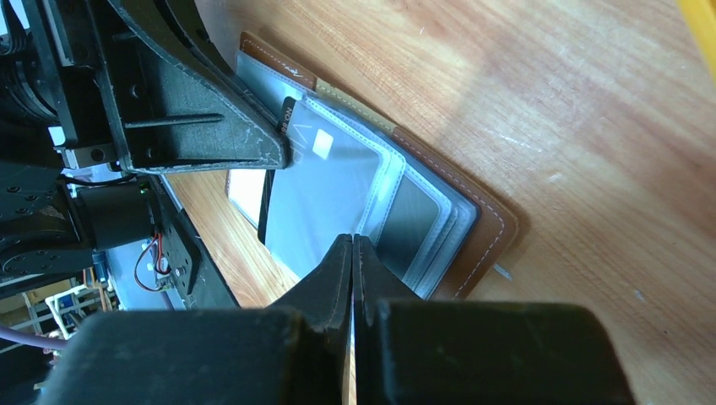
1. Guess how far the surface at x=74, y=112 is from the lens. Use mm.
164 mm
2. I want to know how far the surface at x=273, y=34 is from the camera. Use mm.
180 mm
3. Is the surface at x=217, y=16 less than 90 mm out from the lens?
no
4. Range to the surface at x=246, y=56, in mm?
178 mm
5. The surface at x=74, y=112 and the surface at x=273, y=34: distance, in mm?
99 mm
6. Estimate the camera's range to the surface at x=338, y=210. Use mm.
156 mm
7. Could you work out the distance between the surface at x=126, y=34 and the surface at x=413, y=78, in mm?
130 mm
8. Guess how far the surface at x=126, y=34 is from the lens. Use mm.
159 mm
